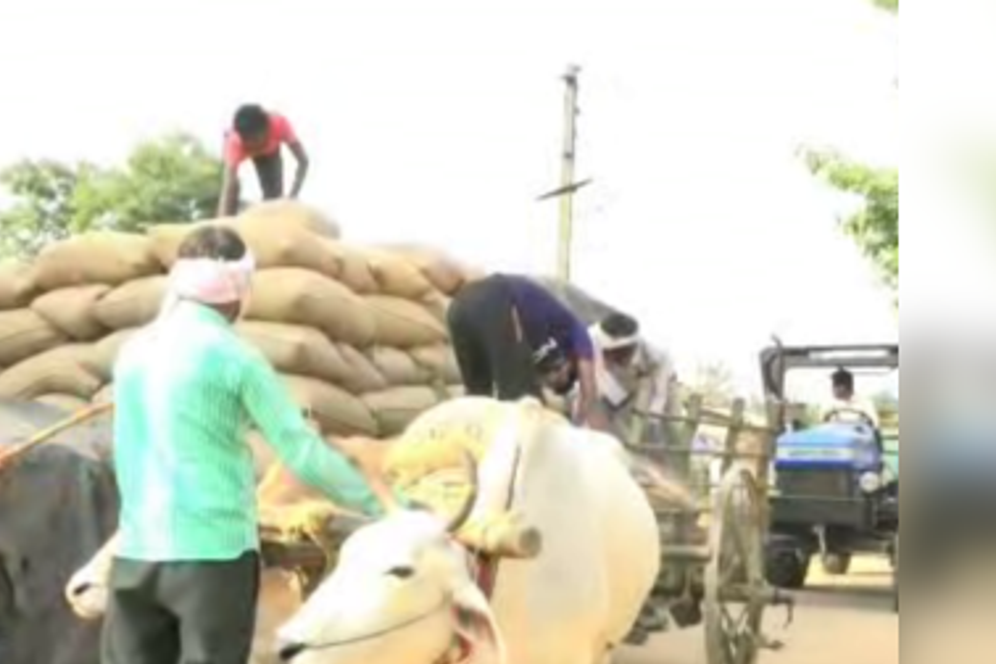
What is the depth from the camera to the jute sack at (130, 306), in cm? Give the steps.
Opposite edges: (93, 310), (165, 292)
Actual size across the view ≈ 35.7 cm
Size in the image = √((165 - 93)² + (310 - 292)²) = 74 px
Focal length ≈ 1440 px
Depth = focal length × actual size / size in the image = 1440 × 35.7 / 74 = 694.7 cm
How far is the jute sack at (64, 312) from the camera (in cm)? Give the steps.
Opposite edges: (29, 305), (110, 289)
Actual size across the view ≈ 40.6 cm
Size in the image = √((110 - 29)² + (305 - 289)²) = 83 px
Depth = focal length × actual size / size in the image = 1440 × 40.6 / 83 = 704.4 cm
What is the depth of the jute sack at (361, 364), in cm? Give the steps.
Opposite edges: (334, 342), (388, 386)
Actual size across the view ≈ 33.0 cm
Size in the image = √((388 - 334)² + (386 - 342)²) = 70 px
Depth = focal length × actual size / size in the image = 1440 × 33.0 / 70 = 678.9 cm
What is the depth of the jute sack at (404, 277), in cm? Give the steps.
Opposite edges: (369, 267), (433, 286)
Actual size across the view ≈ 34.3 cm
Size in the image = √((433 - 369)² + (286 - 267)²) = 67 px
Depth = focal length × actual size / size in the image = 1440 × 34.3 / 67 = 737.2 cm
